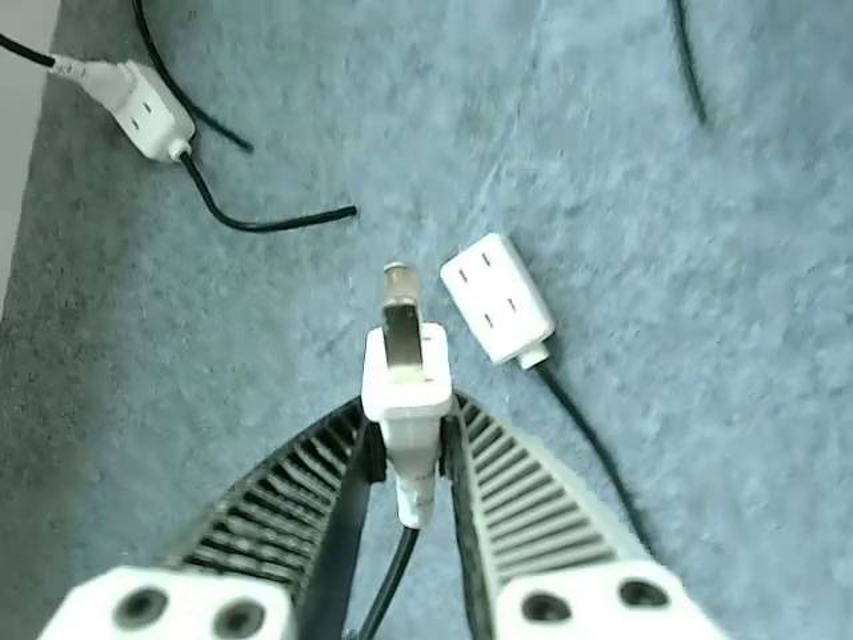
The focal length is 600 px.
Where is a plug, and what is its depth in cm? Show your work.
Pixel: (489, 286)
Edge pixels: (469, 248), (534, 364)
Apparent size = sqrt((534 - 469)**2 + (364 - 248)**2) = 133 px
Physical size ~ 5.6 cm
Distance from the camera = focal length * physical size / apparent size = 600 * 5.6 / 133 = 25.3 cm
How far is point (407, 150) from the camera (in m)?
0.28
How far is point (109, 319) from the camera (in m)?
0.36
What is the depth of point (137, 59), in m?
0.34
